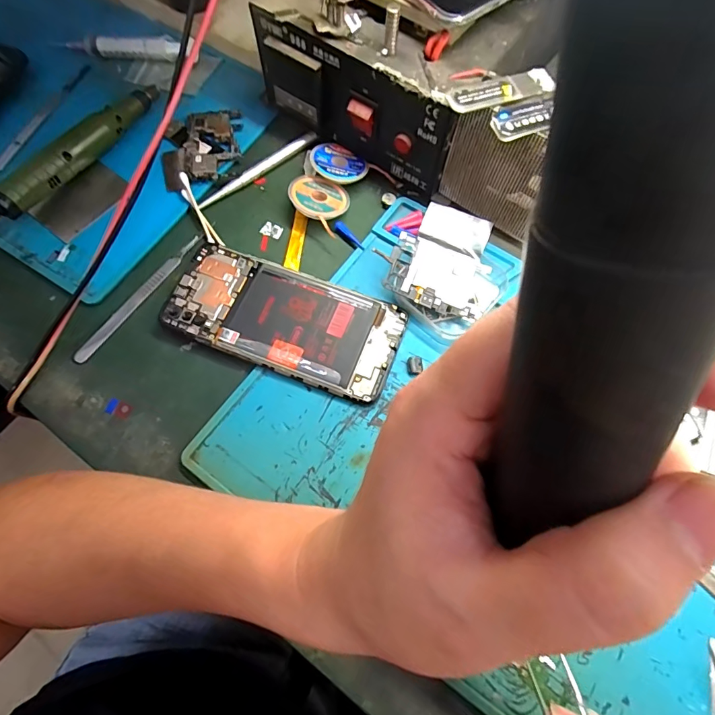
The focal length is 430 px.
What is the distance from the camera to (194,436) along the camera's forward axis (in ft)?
0.883

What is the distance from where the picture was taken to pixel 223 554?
15.9 cm

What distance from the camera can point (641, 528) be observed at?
0.260 feet

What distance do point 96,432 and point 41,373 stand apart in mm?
55

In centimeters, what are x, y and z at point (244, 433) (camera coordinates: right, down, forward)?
(-7.1, 4.8, 27.2)

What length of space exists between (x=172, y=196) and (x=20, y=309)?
134 mm

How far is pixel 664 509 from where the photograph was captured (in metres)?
0.080

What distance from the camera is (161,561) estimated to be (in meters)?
0.171

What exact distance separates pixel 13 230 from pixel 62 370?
0.120 metres

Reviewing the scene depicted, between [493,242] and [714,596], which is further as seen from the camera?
[493,242]

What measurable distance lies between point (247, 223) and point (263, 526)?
24.1cm

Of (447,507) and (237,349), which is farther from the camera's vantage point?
(237,349)

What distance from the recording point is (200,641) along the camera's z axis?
0.443 m

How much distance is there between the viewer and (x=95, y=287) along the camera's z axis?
0.303 metres

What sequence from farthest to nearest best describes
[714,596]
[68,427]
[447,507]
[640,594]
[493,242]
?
[493,242] → [68,427] → [714,596] → [447,507] → [640,594]

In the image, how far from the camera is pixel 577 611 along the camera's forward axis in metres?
0.078

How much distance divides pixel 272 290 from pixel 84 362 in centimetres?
13.6

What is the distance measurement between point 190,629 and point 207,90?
0.520 meters

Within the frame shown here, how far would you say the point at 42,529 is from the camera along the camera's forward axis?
0.649ft

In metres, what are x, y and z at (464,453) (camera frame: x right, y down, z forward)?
(0.026, 0.023, 0.105)

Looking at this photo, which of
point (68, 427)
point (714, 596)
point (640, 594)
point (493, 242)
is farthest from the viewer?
point (493, 242)

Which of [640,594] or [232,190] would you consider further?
[232,190]

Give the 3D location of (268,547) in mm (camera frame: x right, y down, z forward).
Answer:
(-32, 69, 157)
